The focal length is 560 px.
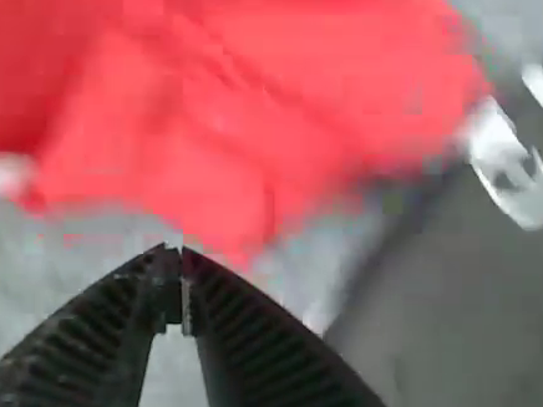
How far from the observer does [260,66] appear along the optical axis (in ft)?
0.724

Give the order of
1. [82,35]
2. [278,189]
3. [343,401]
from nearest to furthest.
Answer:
[343,401] → [82,35] → [278,189]

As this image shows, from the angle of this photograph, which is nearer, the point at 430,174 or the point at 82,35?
the point at 82,35

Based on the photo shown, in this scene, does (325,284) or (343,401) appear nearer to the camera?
(343,401)

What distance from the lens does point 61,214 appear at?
0.746 ft

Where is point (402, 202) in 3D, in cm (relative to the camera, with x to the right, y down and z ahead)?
(5.5, -0.1, 24.6)

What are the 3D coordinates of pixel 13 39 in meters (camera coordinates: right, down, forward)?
(-0.096, -0.061, 0.202)

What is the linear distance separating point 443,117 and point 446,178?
25 millimetres

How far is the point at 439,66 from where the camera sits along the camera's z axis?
23.1cm

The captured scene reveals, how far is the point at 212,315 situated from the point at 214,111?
0.127m

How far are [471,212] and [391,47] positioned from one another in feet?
0.237

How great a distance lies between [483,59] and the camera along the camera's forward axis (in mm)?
238

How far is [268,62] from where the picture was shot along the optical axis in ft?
0.724

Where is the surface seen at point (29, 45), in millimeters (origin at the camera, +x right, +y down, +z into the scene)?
(-90, -59, 203)

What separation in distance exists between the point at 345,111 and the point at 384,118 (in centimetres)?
1.6

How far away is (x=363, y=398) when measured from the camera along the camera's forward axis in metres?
0.090

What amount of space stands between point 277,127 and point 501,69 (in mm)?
95

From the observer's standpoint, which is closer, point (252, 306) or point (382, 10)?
point (252, 306)

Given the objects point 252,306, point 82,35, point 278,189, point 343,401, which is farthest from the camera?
point 278,189

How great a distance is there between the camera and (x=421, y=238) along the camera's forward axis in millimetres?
236

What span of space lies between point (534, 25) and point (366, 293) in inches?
5.04

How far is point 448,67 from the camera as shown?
0.762 feet

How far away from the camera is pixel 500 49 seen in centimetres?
23.8
